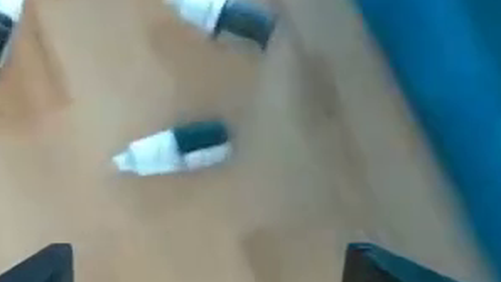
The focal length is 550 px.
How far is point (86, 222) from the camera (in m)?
0.234
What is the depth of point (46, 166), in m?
0.235
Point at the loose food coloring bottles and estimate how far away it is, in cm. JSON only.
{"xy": [174, 146], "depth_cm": 22.9}
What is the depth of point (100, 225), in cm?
23.4
